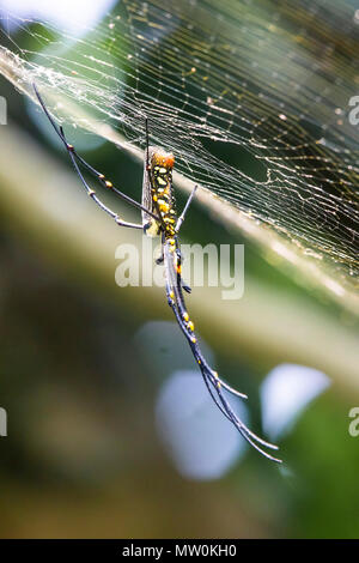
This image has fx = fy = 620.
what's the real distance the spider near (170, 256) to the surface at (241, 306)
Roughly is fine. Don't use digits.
Six centimetres.

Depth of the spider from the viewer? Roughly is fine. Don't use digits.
Twenty-two centimetres.

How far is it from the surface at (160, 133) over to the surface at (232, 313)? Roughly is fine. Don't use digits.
Eight centimetres.

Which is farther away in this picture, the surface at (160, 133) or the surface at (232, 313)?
The surface at (232, 313).

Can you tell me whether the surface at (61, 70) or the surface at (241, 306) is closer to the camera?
The surface at (61, 70).

